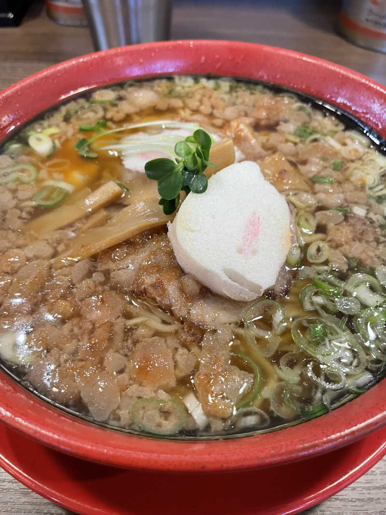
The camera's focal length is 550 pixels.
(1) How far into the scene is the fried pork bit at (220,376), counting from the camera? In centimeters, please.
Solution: 19.0 centimeters
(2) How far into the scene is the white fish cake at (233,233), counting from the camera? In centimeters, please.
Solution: 20.2 centimeters
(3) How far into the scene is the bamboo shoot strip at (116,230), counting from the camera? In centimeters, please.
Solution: 22.1 centimeters
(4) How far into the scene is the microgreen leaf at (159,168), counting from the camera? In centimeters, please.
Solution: 20.4 centimeters
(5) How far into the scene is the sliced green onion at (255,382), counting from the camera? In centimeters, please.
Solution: 19.1 centimeters
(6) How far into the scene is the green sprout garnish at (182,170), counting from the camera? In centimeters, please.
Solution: 20.7 centimeters
